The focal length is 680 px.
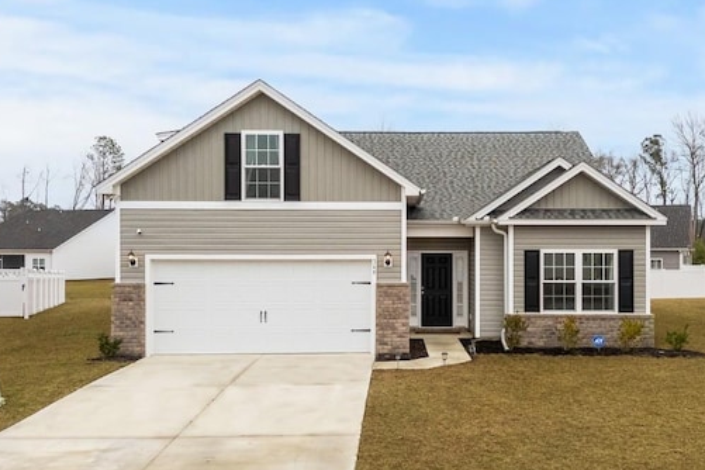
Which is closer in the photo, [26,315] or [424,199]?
[424,199]

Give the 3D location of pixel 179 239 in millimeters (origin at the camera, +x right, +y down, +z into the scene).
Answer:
(-3614, 104, 14504)

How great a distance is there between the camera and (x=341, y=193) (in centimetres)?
1448

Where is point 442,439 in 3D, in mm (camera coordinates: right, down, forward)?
(1053, 2391, 7921)

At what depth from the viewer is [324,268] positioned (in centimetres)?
1458

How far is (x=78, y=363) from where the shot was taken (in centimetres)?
1384

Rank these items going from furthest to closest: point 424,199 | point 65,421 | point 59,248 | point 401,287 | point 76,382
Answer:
point 59,248 → point 424,199 → point 401,287 → point 76,382 → point 65,421

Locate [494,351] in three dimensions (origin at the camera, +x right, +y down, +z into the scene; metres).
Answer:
(3.05, 2.49, 14.52)

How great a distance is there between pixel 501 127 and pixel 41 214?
3138 centimetres

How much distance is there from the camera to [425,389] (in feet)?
35.6

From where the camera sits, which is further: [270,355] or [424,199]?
[424,199]

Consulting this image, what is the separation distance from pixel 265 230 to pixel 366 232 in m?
2.13

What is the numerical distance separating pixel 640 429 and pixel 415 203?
8.88 m

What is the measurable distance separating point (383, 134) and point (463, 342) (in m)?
7.76

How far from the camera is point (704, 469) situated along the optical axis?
22.0ft

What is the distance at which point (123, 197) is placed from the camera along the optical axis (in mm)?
14498

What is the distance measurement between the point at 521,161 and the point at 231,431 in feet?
42.7

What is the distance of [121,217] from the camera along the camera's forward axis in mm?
14447

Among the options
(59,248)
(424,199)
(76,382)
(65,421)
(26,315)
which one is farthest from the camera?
(59,248)

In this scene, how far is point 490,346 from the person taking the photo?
14957 millimetres

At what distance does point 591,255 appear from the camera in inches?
583

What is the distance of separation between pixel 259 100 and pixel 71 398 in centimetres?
701

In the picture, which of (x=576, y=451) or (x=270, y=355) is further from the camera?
(x=270, y=355)
